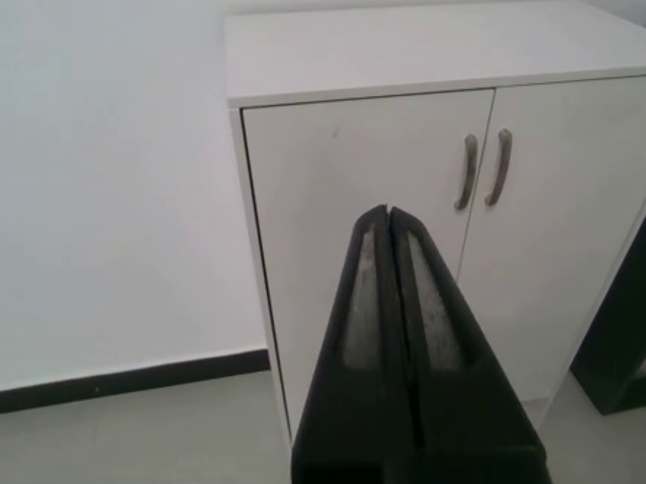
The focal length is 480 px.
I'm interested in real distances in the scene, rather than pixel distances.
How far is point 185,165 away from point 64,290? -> 33.0 cm.
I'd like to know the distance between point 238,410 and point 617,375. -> 74.7 cm.
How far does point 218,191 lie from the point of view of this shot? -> 76.9 cm.
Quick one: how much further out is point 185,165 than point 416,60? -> 27.0 cm.
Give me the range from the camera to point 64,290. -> 84.8 cm.
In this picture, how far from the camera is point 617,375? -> 87.1 cm.
